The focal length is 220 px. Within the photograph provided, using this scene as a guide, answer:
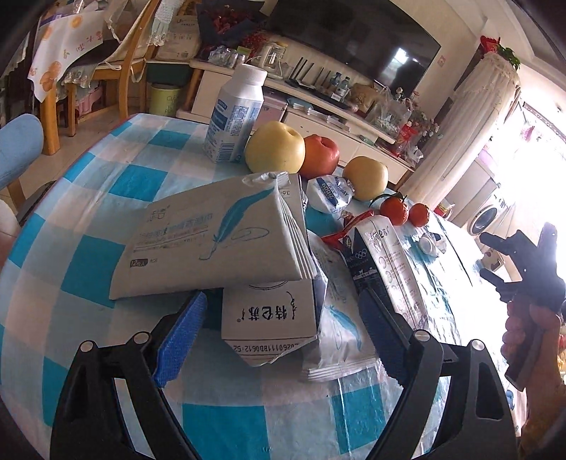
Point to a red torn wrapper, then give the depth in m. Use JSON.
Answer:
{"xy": [335, 239], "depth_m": 0.228}

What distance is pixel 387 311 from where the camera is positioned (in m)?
0.086

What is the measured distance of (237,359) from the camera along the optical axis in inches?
5.16

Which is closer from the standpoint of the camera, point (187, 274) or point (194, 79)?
point (187, 274)

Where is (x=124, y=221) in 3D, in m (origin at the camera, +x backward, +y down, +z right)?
(-0.158, -0.011, -0.145)

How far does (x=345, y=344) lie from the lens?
13.8 centimetres

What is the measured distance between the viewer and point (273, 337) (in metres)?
0.105

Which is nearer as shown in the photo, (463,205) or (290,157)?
(290,157)

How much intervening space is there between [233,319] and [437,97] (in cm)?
221.4

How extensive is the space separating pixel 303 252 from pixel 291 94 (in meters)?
1.292

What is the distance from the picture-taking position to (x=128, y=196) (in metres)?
0.176

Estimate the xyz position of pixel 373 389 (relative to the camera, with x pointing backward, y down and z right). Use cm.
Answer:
(-14.7, 13.9, 8.0)

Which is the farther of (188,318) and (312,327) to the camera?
(312,327)

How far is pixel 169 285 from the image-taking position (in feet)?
0.367

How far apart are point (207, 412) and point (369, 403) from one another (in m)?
0.133

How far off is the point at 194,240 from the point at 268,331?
0.226 feet

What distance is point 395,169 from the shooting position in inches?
60.82

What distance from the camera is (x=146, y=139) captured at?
0.814 ft
